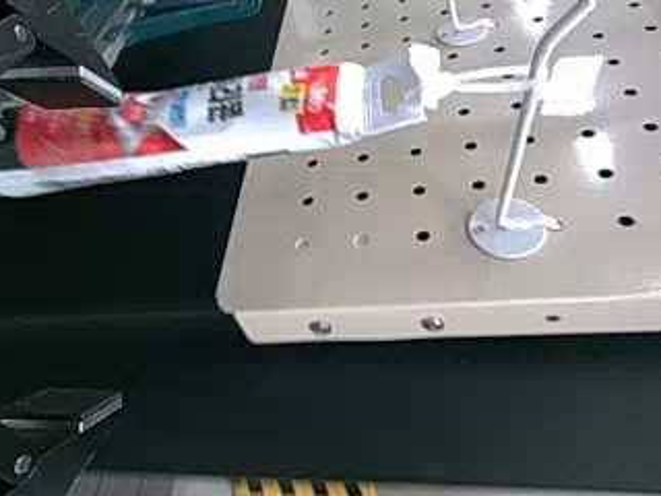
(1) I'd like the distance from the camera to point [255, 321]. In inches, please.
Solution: 8.2 inches.
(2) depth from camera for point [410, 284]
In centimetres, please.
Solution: 19.6 centimetres.
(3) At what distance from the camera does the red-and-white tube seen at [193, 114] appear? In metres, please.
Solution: 0.144 metres.
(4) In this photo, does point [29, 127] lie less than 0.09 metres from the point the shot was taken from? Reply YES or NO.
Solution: NO.
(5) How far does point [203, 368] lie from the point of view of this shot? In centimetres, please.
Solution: 22.7 centimetres.
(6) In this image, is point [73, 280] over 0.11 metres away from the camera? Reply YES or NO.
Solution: YES.
